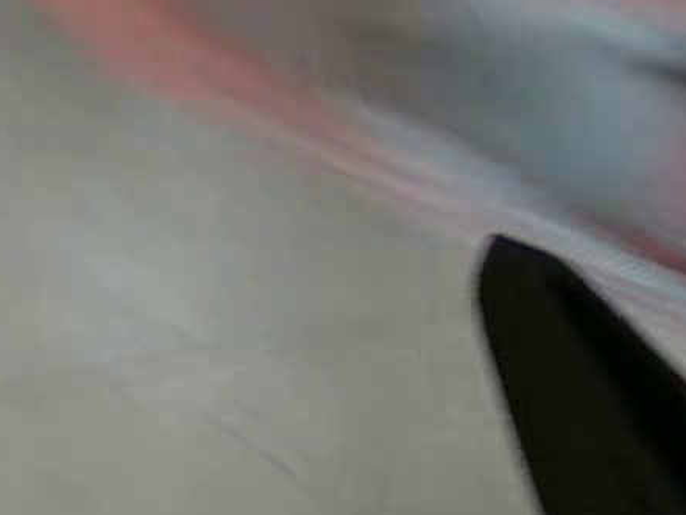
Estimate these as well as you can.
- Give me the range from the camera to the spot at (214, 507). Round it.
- 47 centimeters
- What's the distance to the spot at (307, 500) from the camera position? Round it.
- 49 centimeters
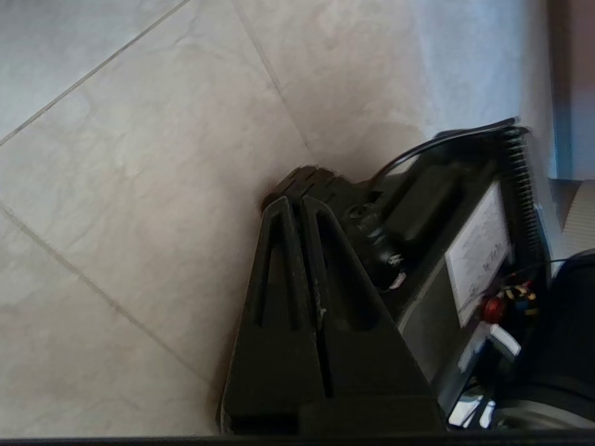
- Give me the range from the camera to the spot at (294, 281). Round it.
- 9 centimeters
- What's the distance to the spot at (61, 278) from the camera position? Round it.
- 34 centimeters
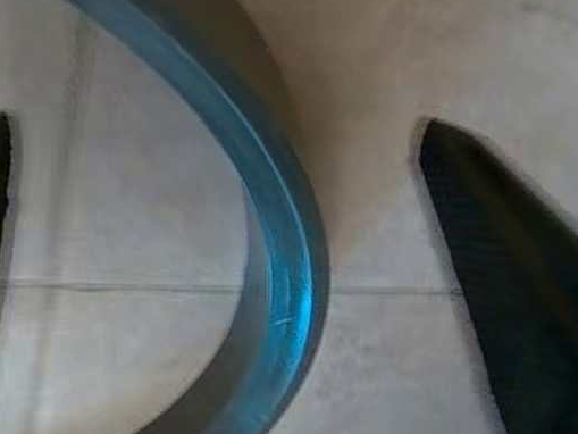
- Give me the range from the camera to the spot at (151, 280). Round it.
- 18 centimeters
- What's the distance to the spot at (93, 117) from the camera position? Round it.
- 14 centimeters
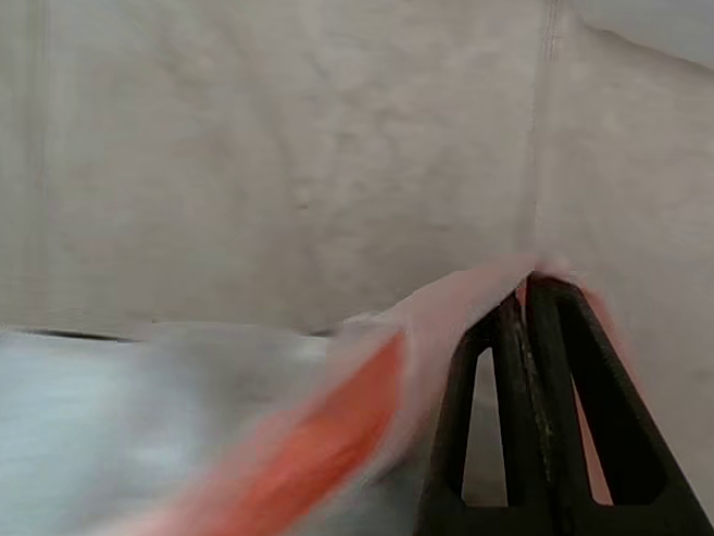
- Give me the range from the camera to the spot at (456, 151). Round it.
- 36 centimeters
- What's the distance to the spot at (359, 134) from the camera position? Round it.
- 38 centimeters
